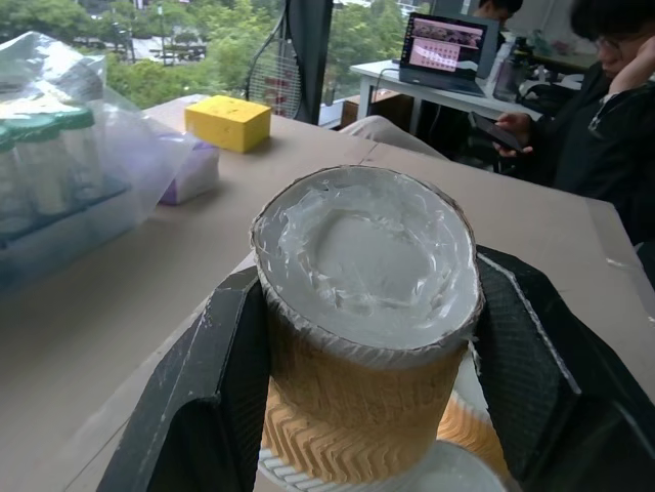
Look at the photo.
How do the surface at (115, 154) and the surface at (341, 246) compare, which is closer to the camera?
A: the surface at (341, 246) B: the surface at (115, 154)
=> A
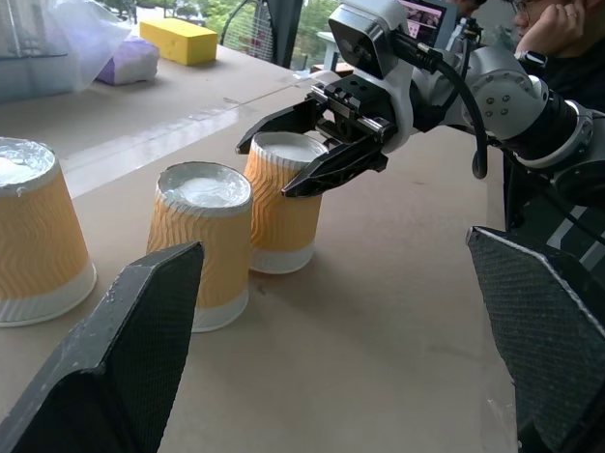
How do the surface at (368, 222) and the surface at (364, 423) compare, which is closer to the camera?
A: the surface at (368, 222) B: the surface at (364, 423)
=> B
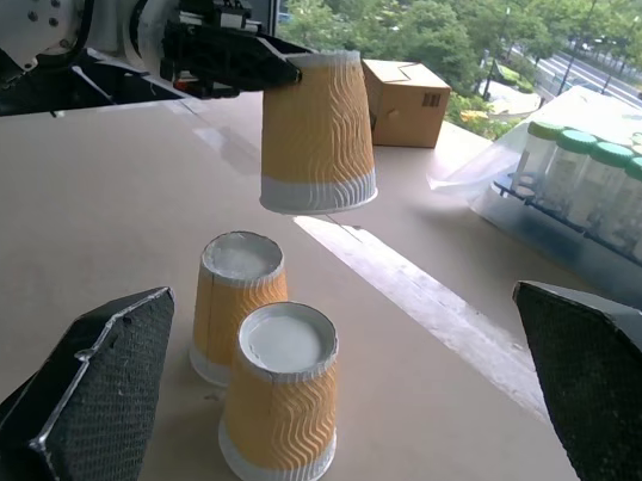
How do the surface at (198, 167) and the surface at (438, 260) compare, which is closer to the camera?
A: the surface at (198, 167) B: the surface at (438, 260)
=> B
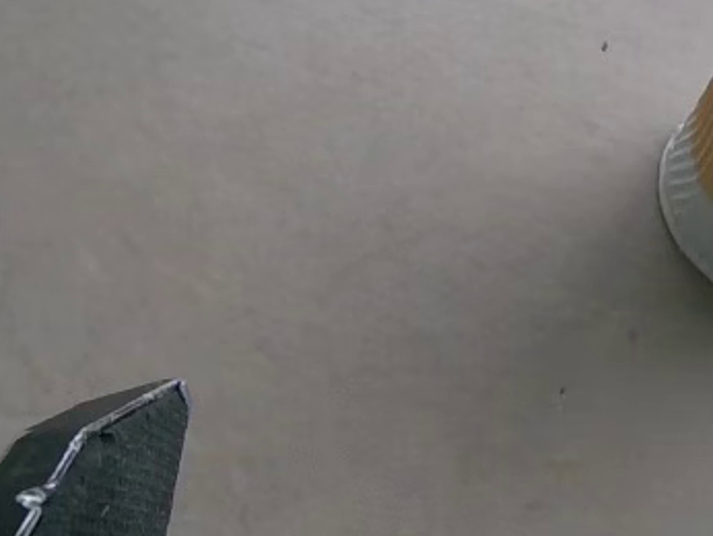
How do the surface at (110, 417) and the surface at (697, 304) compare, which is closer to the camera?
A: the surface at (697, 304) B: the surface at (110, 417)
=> B
